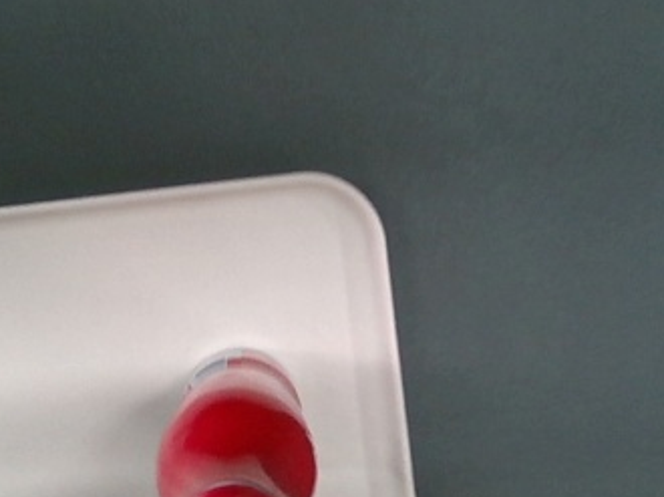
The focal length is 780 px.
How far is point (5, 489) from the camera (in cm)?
33.2
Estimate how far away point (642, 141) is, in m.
0.341
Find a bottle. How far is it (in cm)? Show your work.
Position in the image: (238, 455)
Edges: (159, 487), (312, 487)
Size in pixels = 312 - 159 = 153 px
Physical size ~ 4.6 cm
Distance = focal length * physical size / size in pixels = 780 * 4.6 / 153 = 23.5 cm
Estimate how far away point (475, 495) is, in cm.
34.0
